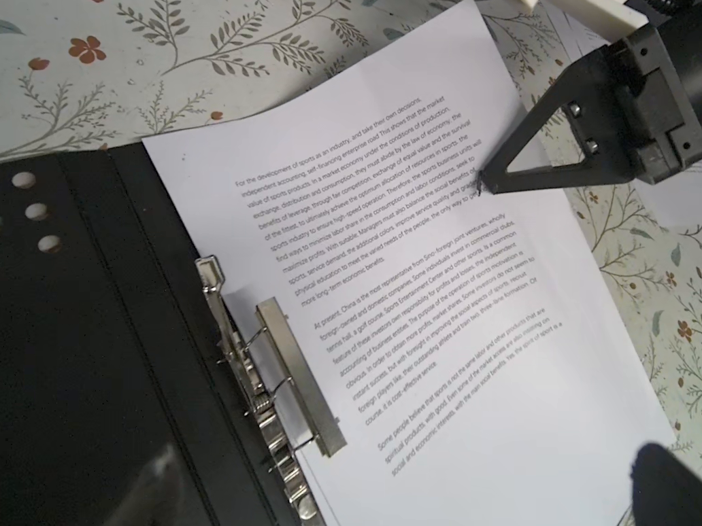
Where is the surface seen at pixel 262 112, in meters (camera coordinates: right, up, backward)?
(-0.051, 0.086, -0.278)

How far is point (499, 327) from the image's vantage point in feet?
0.961

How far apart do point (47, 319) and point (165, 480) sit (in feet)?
0.437

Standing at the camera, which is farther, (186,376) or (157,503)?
(186,376)

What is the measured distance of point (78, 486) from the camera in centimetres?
18.8

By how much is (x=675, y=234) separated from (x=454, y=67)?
0.974 ft

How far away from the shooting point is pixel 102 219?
0.724 feet

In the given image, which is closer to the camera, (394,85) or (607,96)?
(607,96)

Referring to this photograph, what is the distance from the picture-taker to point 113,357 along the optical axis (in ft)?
0.673

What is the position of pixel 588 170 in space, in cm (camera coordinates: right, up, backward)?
(13.1, 4.7, -23.5)

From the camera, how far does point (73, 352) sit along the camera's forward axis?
7.90 inches

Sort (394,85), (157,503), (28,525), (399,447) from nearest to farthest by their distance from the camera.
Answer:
(157,503) → (28,525) → (399,447) → (394,85)

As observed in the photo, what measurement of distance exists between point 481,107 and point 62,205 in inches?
10.13

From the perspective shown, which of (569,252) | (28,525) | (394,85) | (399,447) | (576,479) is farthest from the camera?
(569,252)

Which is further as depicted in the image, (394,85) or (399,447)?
(394,85)

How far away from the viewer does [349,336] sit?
250 millimetres

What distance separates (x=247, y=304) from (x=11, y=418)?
9.1 centimetres

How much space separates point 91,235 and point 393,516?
18.3cm

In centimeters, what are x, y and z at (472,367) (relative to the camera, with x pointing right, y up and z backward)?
(7.4, -5.7, -27.5)

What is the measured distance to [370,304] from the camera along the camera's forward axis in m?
0.261

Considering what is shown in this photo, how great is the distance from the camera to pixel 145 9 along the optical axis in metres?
0.272

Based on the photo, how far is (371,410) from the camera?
24.1 cm

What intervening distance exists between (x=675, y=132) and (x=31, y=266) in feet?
0.934
